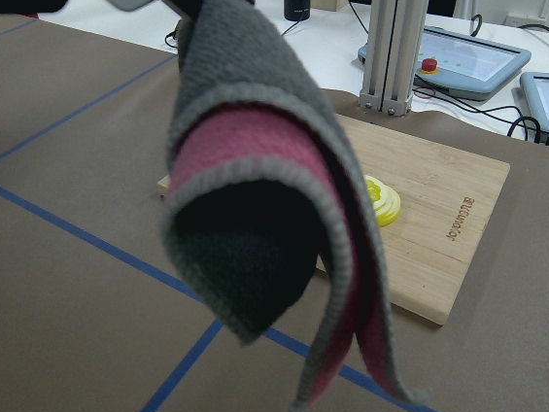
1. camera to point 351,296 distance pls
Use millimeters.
122 millimeters
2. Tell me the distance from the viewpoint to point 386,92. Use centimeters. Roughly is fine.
60 centimeters
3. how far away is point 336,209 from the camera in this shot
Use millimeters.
109 millimeters
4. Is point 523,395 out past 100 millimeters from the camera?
yes
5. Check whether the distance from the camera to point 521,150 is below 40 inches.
yes
